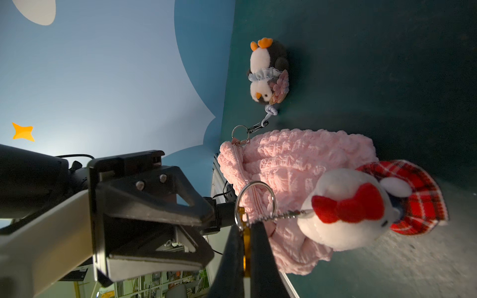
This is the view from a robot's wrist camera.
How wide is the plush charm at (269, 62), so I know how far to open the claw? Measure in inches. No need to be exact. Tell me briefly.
Maybe 3 in.
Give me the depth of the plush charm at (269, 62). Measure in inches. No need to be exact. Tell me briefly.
About 11 in.
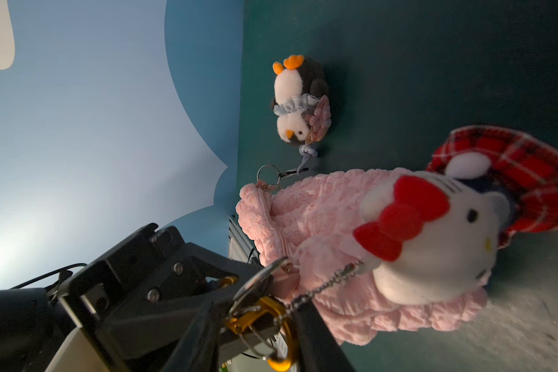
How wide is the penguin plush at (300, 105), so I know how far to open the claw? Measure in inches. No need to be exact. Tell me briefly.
Maybe 3 in.
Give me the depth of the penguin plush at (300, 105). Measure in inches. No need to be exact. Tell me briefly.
About 11 in.
